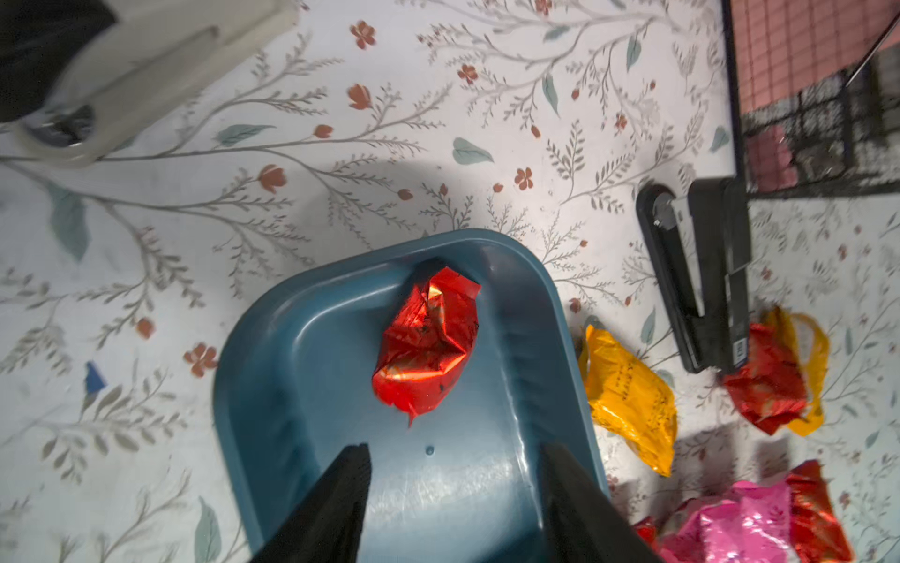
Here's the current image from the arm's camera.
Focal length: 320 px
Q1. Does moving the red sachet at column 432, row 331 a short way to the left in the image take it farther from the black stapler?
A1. yes

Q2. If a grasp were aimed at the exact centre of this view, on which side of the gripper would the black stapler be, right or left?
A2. right

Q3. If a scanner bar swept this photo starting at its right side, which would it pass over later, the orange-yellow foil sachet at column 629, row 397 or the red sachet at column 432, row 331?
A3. the red sachet

